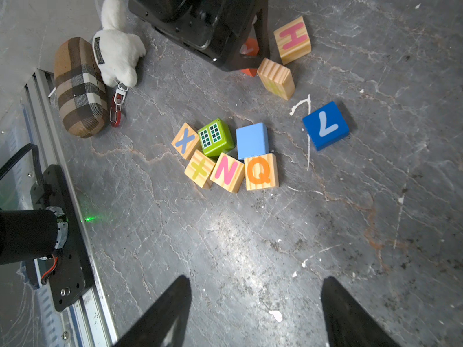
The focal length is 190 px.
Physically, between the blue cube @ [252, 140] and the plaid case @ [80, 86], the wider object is the plaid case.
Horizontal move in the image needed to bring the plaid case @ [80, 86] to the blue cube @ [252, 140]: right.
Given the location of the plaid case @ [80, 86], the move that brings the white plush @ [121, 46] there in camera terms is 2.8 inches left, 1.6 inches down and 0.8 inches forward.
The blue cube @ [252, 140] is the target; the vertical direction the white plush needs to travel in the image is down.
